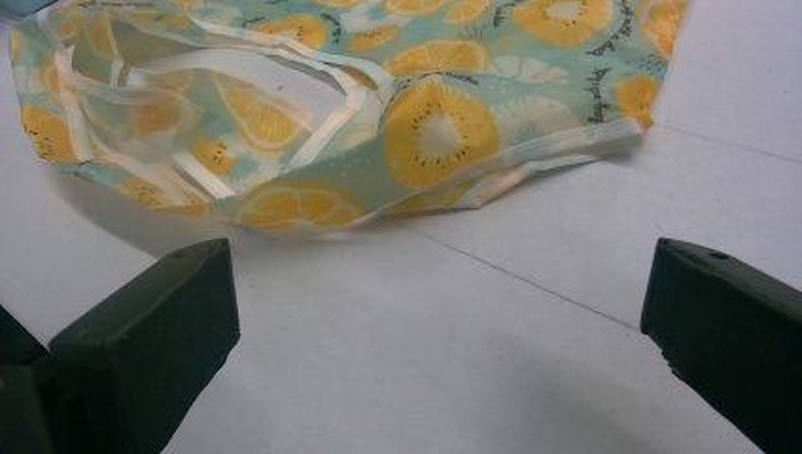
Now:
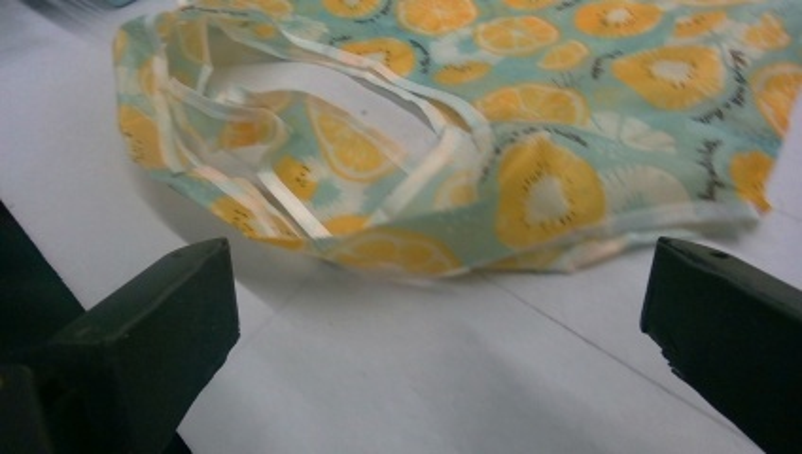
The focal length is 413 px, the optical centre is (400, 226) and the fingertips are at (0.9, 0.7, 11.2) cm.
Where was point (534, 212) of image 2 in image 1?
[427, 150]
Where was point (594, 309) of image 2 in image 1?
[501, 237]
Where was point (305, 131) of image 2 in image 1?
[218, 110]
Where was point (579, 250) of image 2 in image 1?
[483, 185]
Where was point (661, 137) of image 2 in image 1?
[556, 71]
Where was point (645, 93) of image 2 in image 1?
[542, 34]
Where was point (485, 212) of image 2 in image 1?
[375, 153]
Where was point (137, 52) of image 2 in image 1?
[34, 50]
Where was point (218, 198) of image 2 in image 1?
[125, 179]
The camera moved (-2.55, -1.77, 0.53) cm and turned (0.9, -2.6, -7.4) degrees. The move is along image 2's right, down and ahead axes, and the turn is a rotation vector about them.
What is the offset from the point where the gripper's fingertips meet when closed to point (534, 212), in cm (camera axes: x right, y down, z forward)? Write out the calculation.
Match in image 1: (427, 150)
Lens distortion: small
Without the rotation = (427, 150) rotated by (-0.9, 2.6, 7.4) degrees = (455, 162)
Shift in x = 455 - 534 = -79 px
Pixels from centre = 455 - 400 = 55 px
Depth = (focal length * move right - pixels from centre * move ahead) / shift = (413 * (-2.55) - 55 * 0.53) / (-79) = (-1053.15 - 29.15) / (-79) = -1082.3 / (-79) = 13.7 cm
Right of the camera = (x - centre x) * depth / focal length = (534 - 400) * 13.7 / 413 = 4.4 cm
Down from the camera = (y - centre y) * depth / focal length = (212 - 226) * 13.7 / 413 = -0.5 cm
Offset = (right, down, depth) - fingertips = (4.4, -0.5, 13.7) - (0.9, 0.7, 11.2) = (3.5, -1.2, 2.5) cm
Would the fingertips close on that exact spot? no
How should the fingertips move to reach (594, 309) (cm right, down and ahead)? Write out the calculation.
Match in image 1: (501, 237)
Lens distortion: small
Without the rotation = (501, 237) rotated by (-0.9, 2.6, 7.4) degrees = (518, 258)
Shift in x = 518 - 594 = -76 px
Pixels from centre = 518 - 400 = 118 px
Depth = (focal length * move right - pixels from centre * move ahead) / shift = (413 * (-2.55) - 118 * 0.53) / (-76) = (-1053.15 - 62.54) / (-76) = -1115.69 / (-76) = 14.7 cm
Right of the camera = (x - centre x) * depth / focal length = (594 - 400) * 14.7 / 413 = 6.9 cm
Down from the camera = (y - centre y) * depth / focal length = (309 - 226) * 14.7 / 413 = 3.0 cm
Offset = (right, down, depth) - fingertips = (6.9, 3.0, 14.7) - (0.9, 0.7, 11.2) = (6.0, 2.3, 3.5) cm
Would the fingertips close on that exact spot? no
